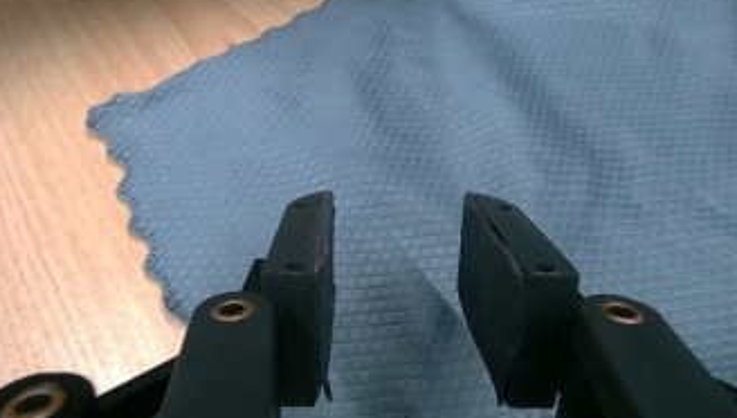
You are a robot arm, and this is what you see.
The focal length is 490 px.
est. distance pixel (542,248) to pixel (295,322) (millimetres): 41
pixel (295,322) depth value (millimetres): 73
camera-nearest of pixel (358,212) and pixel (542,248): pixel (542,248)
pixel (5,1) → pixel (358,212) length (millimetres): 172
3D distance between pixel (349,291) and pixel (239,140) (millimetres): 60
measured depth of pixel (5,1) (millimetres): 189
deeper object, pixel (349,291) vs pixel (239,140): pixel (239,140)
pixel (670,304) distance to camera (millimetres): 118
